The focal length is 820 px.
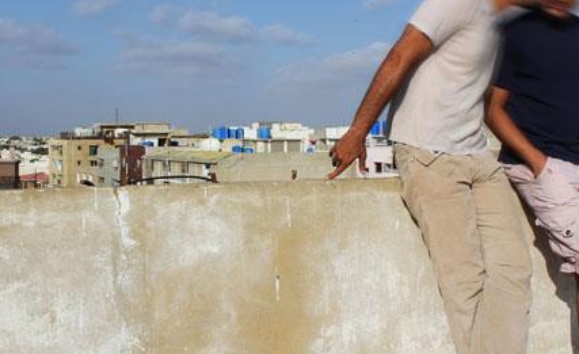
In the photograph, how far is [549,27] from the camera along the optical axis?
334 cm

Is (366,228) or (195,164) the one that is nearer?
(366,228)

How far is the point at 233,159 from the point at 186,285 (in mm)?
68140

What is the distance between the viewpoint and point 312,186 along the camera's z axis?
10.7 ft

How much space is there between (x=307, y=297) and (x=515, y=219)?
2.92 ft

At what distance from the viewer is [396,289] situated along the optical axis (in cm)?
345

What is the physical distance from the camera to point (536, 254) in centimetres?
376

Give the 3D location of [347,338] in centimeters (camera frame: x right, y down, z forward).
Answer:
(24, 67, 337)

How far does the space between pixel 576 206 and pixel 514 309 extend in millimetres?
539

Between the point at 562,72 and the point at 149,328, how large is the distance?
1929 millimetres

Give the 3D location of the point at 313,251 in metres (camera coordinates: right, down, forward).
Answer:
(0.10, 0.30, 3.29)

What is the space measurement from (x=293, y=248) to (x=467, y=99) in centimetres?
89

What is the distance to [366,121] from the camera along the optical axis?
9.90 ft

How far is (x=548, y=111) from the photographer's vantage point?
3.35 metres

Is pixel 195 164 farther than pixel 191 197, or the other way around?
pixel 195 164

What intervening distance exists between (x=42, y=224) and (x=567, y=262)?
6.98 feet

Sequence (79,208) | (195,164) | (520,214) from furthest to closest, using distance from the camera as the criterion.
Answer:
(195,164)
(520,214)
(79,208)

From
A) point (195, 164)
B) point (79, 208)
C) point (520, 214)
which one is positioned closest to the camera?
point (79, 208)

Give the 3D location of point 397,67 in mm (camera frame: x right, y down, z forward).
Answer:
(396, -401, 2984)

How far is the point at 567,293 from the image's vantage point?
3.86 m

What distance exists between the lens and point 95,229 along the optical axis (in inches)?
117

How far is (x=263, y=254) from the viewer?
3.21m
